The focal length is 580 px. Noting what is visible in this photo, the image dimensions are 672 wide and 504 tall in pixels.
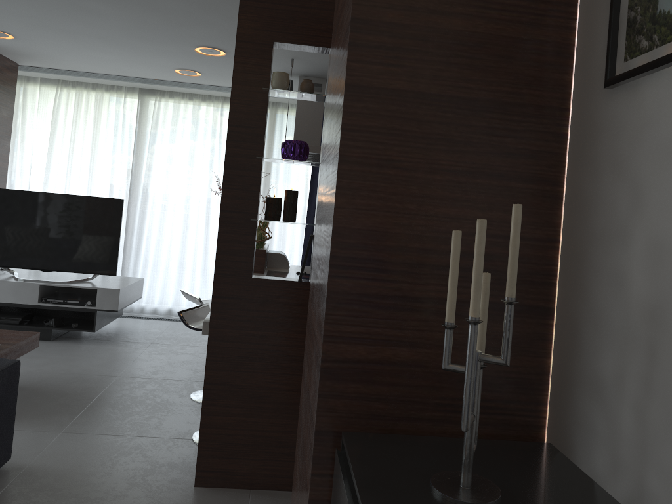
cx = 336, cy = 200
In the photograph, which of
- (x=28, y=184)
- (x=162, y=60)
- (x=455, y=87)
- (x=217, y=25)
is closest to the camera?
(x=455, y=87)

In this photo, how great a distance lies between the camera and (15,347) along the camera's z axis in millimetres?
3584

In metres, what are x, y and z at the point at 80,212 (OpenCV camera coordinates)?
(-2.31, 0.11, 5.24)

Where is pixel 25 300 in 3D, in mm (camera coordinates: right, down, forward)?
(-2673, 860, 4987)

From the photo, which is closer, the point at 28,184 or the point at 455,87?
the point at 455,87

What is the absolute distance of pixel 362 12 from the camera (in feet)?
3.52

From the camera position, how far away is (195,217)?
666 cm

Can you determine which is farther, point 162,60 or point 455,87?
point 162,60

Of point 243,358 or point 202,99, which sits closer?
point 243,358

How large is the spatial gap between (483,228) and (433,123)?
0.33 m

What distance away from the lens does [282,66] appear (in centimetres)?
502

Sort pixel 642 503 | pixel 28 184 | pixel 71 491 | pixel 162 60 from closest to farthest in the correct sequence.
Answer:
pixel 642 503
pixel 71 491
pixel 162 60
pixel 28 184

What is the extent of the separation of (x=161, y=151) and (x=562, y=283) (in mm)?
6086

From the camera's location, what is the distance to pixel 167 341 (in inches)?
213

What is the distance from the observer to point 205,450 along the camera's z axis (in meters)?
2.68

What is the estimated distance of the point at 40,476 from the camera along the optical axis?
265 centimetres

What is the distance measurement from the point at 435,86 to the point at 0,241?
521cm

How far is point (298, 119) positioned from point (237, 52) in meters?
2.56

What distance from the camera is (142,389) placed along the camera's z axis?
3986 millimetres

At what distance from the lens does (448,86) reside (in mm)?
1083

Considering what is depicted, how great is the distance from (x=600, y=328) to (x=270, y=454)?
2148mm

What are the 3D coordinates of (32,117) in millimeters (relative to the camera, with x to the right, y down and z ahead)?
(-3412, -934, 6516)

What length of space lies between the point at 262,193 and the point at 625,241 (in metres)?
5.93
